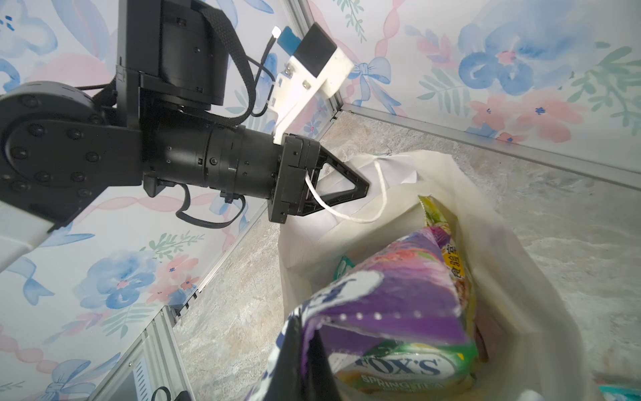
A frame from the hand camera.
Input: Judge whether point [178, 226] lies more than 11 in away from the camera.
Output: yes
Input: Depth-wise, point [62, 154] or point [262, 290]: which comes first?
Output: point [62, 154]
Input: At what distance from the camera does point [175, 57] appear in inches? Number only.
Output: 5.9
Input: Can you tell how far point [202, 290] is from the camera in inches? Number only.
Output: 22.5
Input: farther from camera: point [117, 105] than point [390, 118]?
Output: no
Input: I need the actual distance from point [390, 118] to point [262, 290], not the on-screen one. Report lengths in inches. Number only.
Output: 19.4
